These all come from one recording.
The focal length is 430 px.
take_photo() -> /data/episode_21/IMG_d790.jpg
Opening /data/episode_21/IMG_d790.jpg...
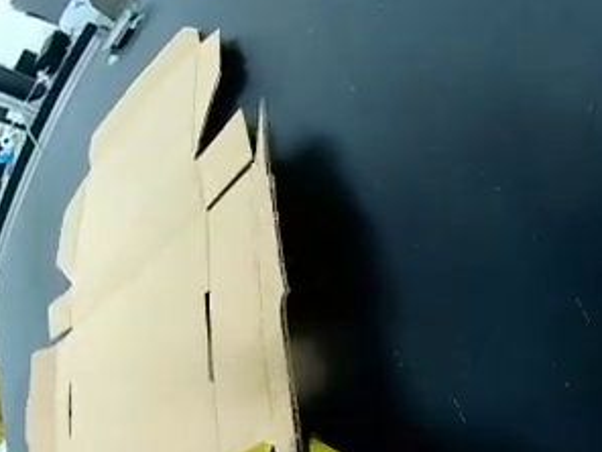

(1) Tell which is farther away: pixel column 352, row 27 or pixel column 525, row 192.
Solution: pixel column 352, row 27
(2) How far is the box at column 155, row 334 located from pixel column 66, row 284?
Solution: roughly 219 mm
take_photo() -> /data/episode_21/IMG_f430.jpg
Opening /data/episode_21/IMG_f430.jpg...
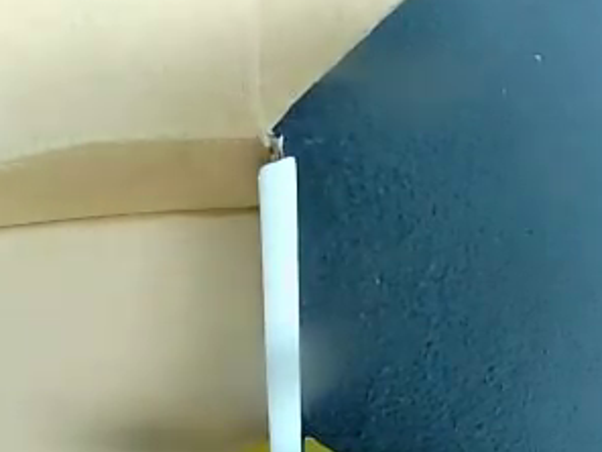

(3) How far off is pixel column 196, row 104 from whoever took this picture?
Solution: roughly 104 mm
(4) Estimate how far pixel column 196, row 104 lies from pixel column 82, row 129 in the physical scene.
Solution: roughly 32 mm
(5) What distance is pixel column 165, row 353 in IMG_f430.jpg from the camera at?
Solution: roughly 99 mm
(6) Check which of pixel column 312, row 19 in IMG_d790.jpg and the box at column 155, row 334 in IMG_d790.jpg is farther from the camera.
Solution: pixel column 312, row 19 in IMG_d790.jpg
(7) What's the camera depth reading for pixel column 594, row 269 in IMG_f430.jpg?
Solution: roughly 106 mm
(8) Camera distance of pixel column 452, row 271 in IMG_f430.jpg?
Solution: roughly 104 mm
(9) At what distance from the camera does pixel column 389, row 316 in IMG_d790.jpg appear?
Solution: roughly 138 mm
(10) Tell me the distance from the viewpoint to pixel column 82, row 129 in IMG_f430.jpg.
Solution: roughly 103 mm
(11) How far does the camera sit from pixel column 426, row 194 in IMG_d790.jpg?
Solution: roughly 146 mm
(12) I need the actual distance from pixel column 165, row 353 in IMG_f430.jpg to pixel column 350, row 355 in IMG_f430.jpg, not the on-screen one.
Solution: roughly 46 mm
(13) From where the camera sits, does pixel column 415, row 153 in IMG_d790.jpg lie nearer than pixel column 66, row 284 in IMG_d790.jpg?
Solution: yep
